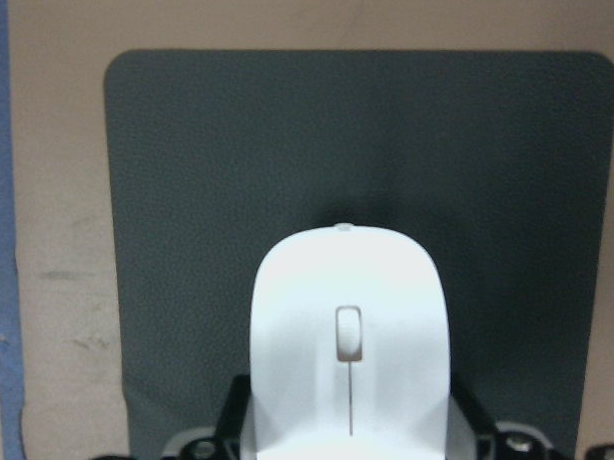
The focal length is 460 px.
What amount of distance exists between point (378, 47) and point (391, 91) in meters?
0.014

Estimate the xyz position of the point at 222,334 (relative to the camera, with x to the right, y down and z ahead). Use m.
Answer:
(-0.030, 0.037, 0.165)

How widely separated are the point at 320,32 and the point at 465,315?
10.6cm

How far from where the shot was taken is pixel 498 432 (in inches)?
4.57

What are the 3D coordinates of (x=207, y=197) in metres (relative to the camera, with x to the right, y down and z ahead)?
(-0.033, -0.011, 0.156)

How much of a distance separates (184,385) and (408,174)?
0.109 m

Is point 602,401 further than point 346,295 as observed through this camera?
Yes

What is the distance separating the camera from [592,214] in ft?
0.500

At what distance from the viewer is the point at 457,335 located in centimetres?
16.1

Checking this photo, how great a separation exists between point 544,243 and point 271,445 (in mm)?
110

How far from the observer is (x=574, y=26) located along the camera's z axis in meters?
0.143

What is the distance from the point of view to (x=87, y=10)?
0.485 feet

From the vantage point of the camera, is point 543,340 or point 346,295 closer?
point 346,295

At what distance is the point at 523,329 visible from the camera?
0.160 meters

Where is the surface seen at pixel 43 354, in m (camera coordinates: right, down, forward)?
(-0.095, 0.045, 0.169)

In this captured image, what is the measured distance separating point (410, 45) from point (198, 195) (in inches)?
3.32

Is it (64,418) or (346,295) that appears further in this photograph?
(64,418)

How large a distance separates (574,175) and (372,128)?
0.225 ft

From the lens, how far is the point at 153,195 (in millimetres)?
157

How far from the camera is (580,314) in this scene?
15.8cm

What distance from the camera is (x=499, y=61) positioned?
5.72 inches
